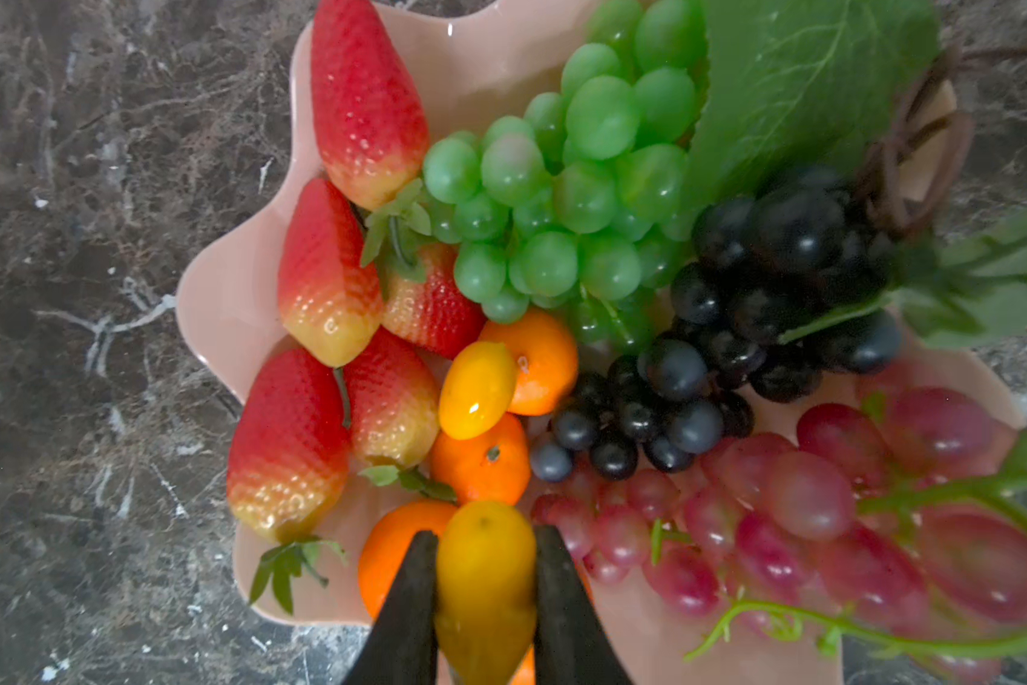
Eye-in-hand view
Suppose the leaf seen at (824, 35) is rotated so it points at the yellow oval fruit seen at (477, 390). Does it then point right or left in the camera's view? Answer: left
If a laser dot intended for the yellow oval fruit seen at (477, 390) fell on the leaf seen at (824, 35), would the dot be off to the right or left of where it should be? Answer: right
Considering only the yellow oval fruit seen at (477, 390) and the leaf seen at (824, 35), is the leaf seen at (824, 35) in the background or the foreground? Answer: the foreground
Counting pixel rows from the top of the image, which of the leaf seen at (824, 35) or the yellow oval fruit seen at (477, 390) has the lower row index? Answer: the leaf
